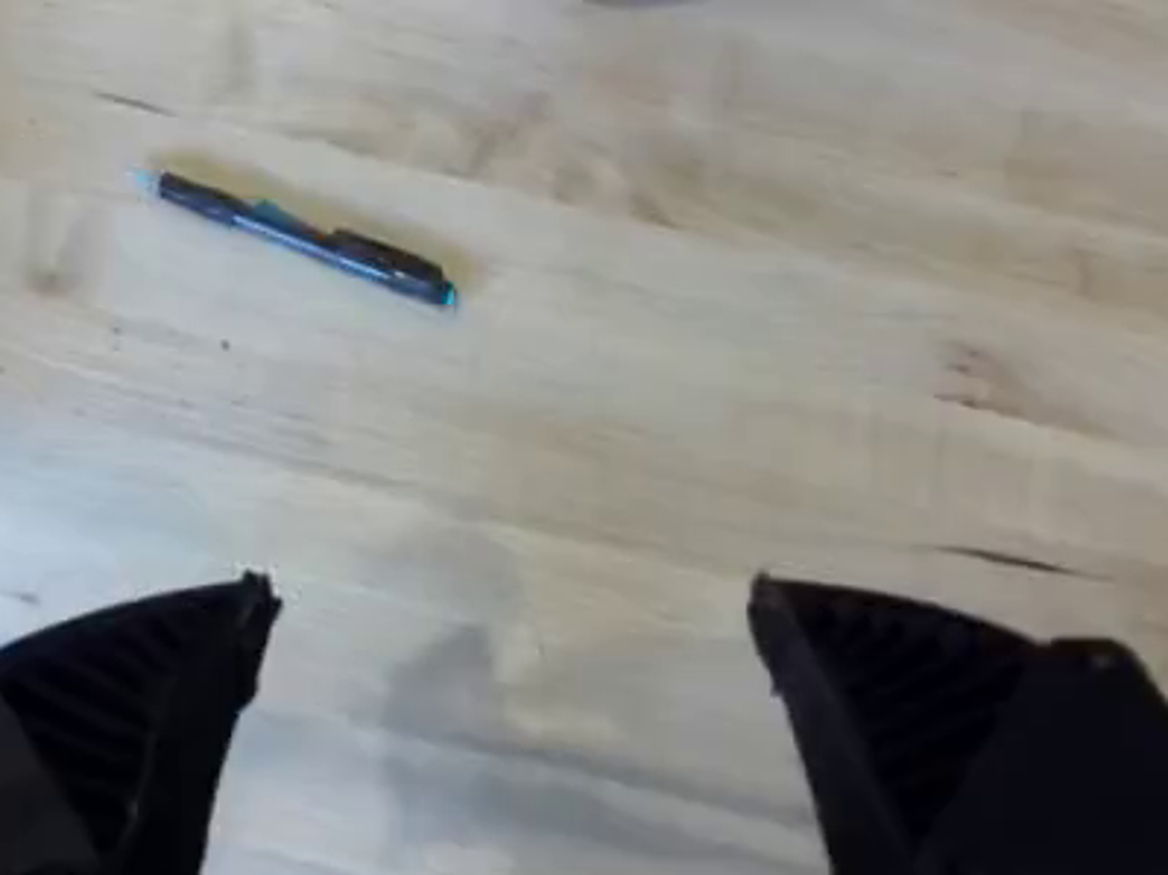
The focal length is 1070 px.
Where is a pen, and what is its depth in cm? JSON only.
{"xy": [308, 238], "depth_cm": 44.0}
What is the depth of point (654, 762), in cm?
42.1
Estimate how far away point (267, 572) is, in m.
0.427
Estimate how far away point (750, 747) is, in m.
0.422
